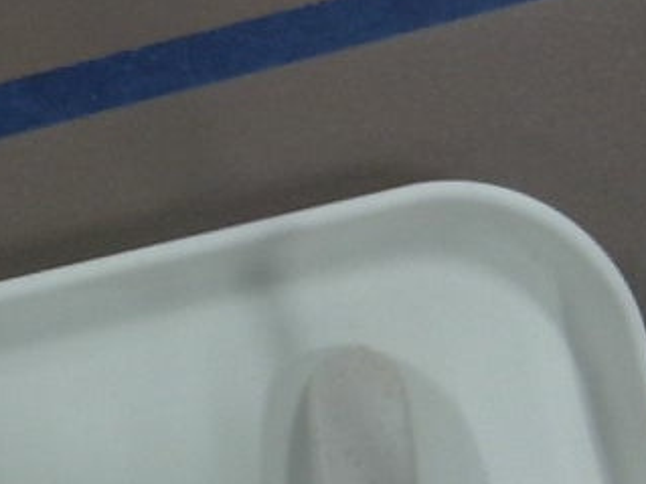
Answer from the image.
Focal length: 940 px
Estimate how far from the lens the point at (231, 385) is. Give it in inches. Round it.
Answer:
approx. 7in
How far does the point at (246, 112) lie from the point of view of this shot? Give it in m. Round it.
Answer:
approx. 0.17m
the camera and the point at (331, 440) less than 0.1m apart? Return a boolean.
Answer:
false
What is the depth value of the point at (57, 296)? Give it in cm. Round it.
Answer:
approx. 16cm
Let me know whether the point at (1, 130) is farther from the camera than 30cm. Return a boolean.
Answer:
false
